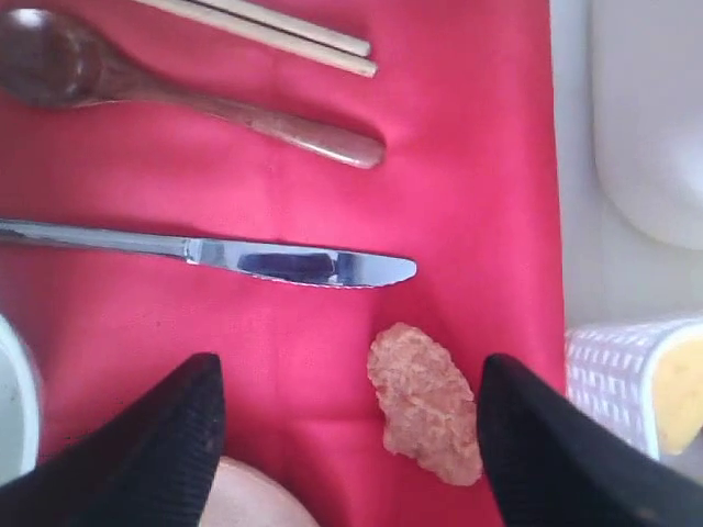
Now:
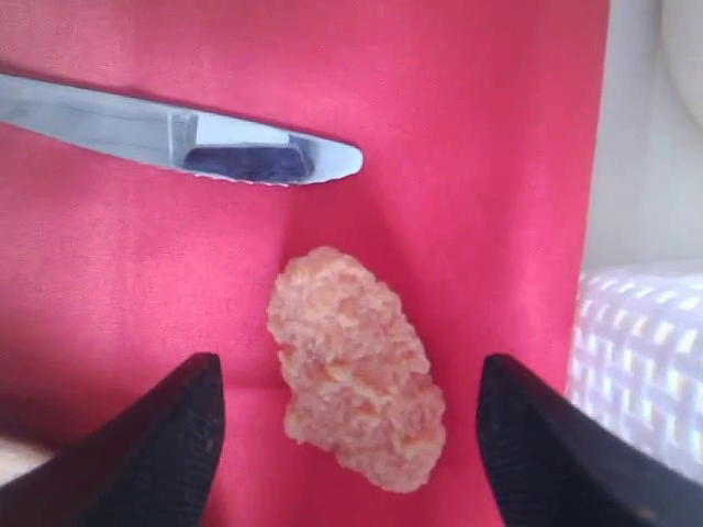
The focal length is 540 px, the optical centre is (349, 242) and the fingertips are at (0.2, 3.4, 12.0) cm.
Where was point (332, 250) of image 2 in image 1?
[404, 325]
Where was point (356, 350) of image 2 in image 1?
[426, 386]
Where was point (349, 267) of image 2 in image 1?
[416, 334]
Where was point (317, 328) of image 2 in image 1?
[400, 373]
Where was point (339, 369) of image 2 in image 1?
[416, 398]
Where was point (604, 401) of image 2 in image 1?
[586, 407]
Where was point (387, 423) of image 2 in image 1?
[450, 432]
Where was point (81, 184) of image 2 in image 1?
[250, 299]
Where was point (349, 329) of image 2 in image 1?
[420, 373]
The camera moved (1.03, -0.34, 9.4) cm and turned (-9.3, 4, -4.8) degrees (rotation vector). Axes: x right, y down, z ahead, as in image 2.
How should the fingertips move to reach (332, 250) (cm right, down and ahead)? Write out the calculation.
In image 1: (404, 325)
Lens distortion: small
Without the rotation = (404, 325) rotated by (9.3, -4, 4.8) degrees = (362, 239)
Disparity in x = 362 − 332 = 30 px
Pixels from centre = 362 − 349 = 13 px
Depth = (focal length × move right − pixels from centre × move ahead) ÷ disparity = (540 × 1.03 − 13 × 9.4) ÷ 30 = (556.2 − 122.2) ÷ 30 = 434 ÷ 30 = 14.5 cm
Right of the camera = (x − centre x) × depth ÷ focal length = (332 − 349) × 14.5 ÷ 540 = -0.5 cm
Down from the camera = (y − centre y) × depth ÷ focal length = (250 − 242) × 14.5 ÷ 540 = 0.2 cm
Offset = (right, down, depth) − fingertips = (-0.5, 0.2, 14.5) − (0.2, 3.4, 12.0) = (-0.7, -3.2, 2.5) cm
Is that point where the fingertips would close? no
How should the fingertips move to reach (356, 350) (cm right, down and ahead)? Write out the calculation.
In image 1: (426, 386)
Lens distortion: small
Without the rotation = (426, 386) rotated by (9.3, -4, 4.8) degrees = (378, 299)
Disparity in y = 299 − 350 = -51 px
Pixels from centre = 299 − 242 = 57 px
Depth = (focal length × move down − pixels from centre × move ahead) ÷ disparity = (540 × (-0.34) − 57 × 9.4) ÷ (-51) = (-183.6 − 535.8) ÷ (-51) = -719.4 ÷ (-51) = 14.1 cm
Right of the camera = (x − centre x) × depth ÷ focal length = (356 − 349) × 14.1 ÷ 540 = 0.2 cm
Down from the camera = (y − centre y) × depth ÷ focal length = (350 − 242) × 14.1 ÷ 540 = 2.8 cm
Offset = (right, down, depth) − fingertips = (0.2, 2.8, 14.1) − (0.2, 3.4, 12.0) = (0.0, -0.6, 2.1) cm
Is that point where the fingertips would close? no
